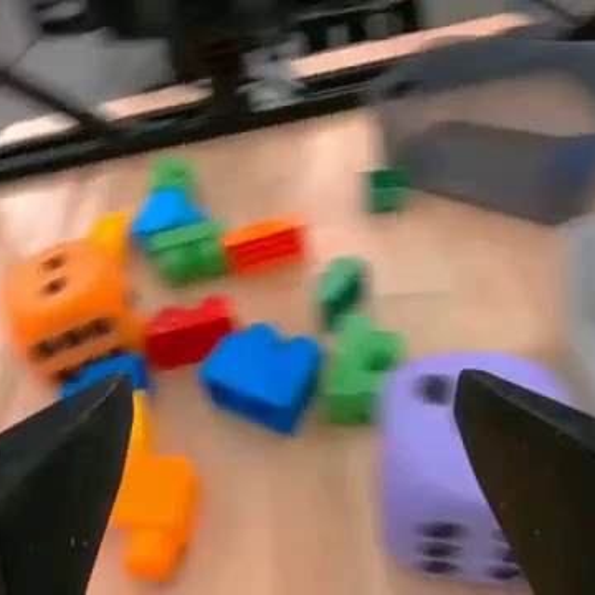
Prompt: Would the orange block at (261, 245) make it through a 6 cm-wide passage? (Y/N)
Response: Y

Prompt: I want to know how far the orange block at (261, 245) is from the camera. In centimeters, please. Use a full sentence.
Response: Along the camera's viewing axis, the orange block at (261, 245) is 43.1 cm out.

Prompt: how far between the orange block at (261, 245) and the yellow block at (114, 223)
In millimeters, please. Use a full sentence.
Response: The vector from the orange block at (261, 245) to the yellow block at (114, 223) has a length of 155 mm.

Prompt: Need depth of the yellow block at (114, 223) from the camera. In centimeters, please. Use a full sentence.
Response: Looking through the camera, the yellow block at (114, 223) is about 50.2 cm away.

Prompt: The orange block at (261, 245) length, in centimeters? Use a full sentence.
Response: The longest side of the orange block at (261, 245) is approximately 6.2 cm.

